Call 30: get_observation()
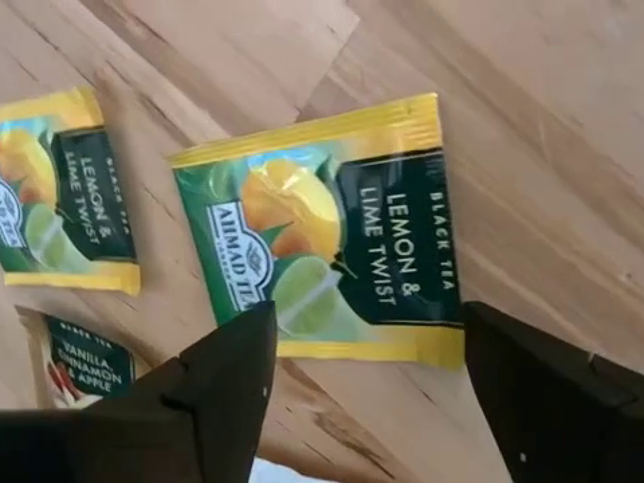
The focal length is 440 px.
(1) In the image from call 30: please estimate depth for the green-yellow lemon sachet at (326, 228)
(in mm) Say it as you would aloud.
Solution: one hundred ten millimetres
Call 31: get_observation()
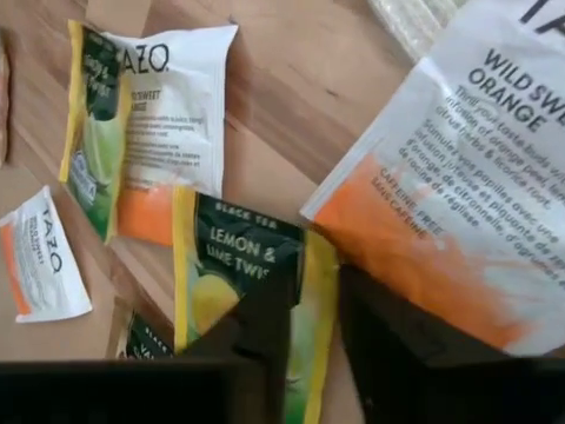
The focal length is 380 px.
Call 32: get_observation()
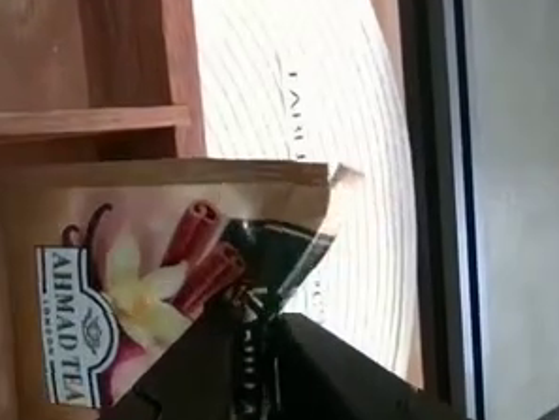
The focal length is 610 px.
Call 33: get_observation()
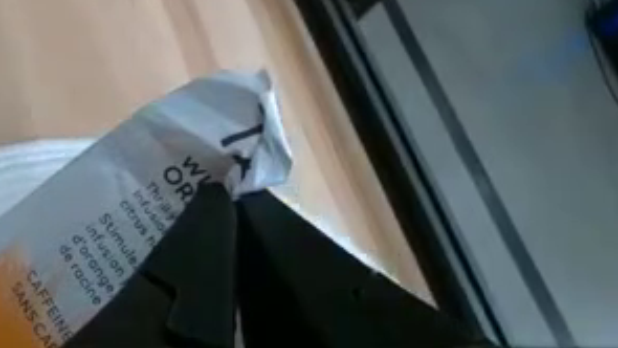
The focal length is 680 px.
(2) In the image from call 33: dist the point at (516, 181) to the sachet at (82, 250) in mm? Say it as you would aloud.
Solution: one thousand eight hundred sixty-two millimetres
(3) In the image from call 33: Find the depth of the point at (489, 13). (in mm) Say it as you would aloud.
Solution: two thousand one hundred eighty-six millimetres
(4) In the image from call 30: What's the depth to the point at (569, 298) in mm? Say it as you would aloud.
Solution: ninety-four millimetres
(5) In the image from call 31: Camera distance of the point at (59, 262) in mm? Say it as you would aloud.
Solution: one hundred ninety-three millimetres
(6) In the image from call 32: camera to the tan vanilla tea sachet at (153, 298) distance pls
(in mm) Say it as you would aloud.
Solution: one hundred ten millimetres
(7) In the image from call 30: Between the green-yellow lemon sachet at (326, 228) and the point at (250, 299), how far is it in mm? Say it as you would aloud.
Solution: thirty-four millimetres
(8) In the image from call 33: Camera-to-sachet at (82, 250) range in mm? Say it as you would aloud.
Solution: one hundred six millimetres
